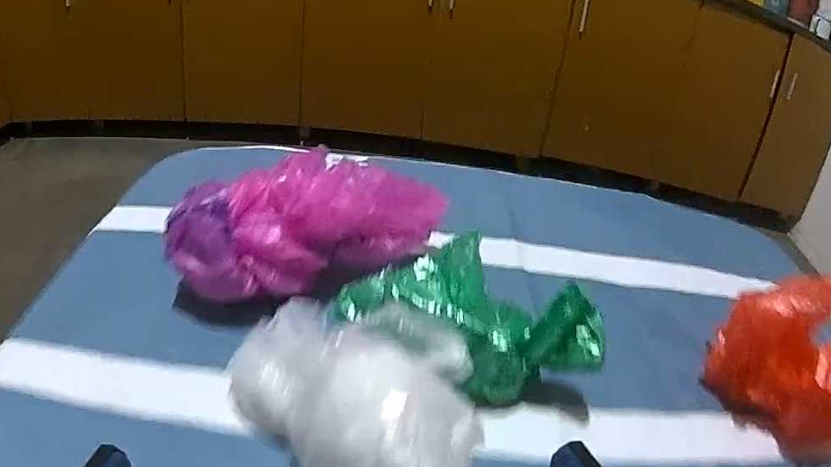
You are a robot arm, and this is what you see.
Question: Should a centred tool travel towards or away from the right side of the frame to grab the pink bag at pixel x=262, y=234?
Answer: away from

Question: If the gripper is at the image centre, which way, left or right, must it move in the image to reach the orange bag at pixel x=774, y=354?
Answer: right

